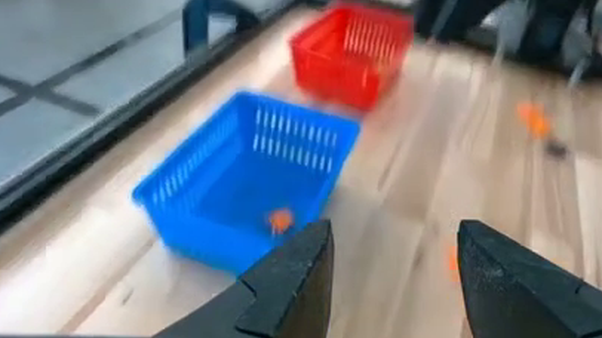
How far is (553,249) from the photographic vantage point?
377mm

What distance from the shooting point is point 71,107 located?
200.0 cm

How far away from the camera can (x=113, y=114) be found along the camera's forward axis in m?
0.458

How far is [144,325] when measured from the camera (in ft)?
1.020

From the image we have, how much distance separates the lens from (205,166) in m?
0.389

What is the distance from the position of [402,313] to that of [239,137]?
20.6cm

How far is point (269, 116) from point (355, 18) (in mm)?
257

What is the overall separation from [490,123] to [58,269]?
43.1cm

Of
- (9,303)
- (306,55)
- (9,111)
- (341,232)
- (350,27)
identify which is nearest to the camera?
(9,303)

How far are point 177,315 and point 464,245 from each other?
0.260 meters

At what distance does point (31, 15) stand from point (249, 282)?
3006 mm

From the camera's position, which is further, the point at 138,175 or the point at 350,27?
the point at 350,27

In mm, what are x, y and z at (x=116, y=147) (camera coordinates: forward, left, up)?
(442, 160, 19)

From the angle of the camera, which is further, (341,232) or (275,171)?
(275,171)

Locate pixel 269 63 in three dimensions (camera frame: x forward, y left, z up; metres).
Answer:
(0.588, 0.037, 0.128)

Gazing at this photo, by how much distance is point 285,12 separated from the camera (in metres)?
0.700

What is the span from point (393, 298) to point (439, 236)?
7.7 centimetres

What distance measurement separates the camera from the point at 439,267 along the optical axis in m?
0.357

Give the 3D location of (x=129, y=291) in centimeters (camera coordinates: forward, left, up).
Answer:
(32.9, 11.0, -8.0)

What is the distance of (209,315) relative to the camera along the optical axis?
6.5 centimetres

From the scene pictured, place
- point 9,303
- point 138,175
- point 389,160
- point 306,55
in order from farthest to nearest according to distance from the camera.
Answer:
1. point 306,55
2. point 389,160
3. point 138,175
4. point 9,303

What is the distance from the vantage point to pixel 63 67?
2232 mm

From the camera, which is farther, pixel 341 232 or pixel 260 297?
pixel 341 232
